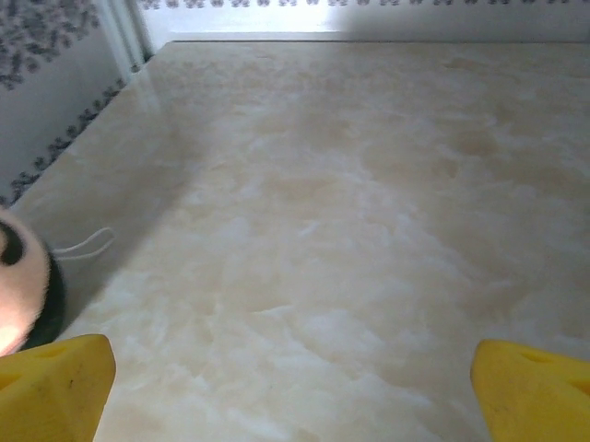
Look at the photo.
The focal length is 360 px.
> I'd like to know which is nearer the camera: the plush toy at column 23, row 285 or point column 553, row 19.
the plush toy at column 23, row 285
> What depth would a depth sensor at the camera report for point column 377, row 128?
roughly 31.6 centimetres
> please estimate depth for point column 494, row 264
roughly 21.4 centimetres
